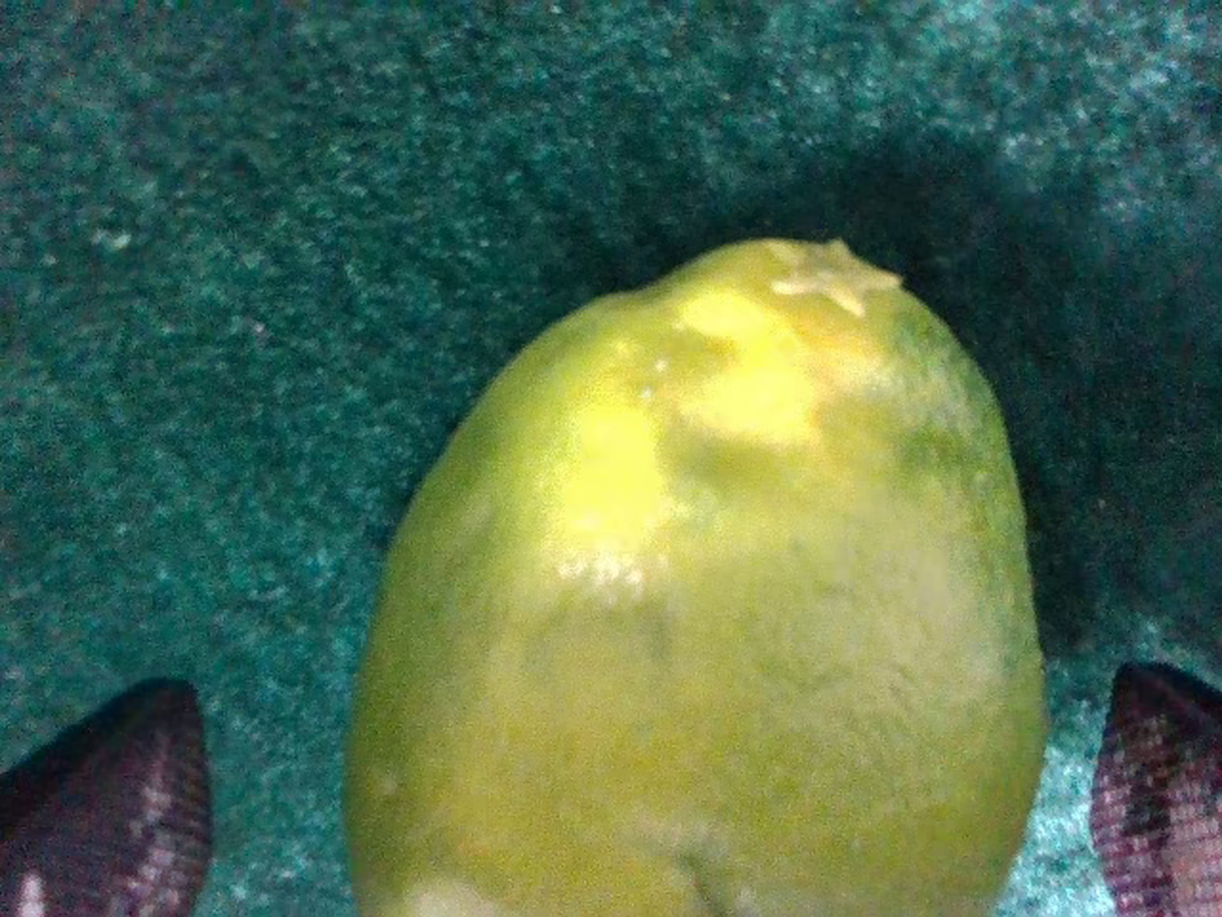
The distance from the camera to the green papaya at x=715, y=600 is 8.5cm.
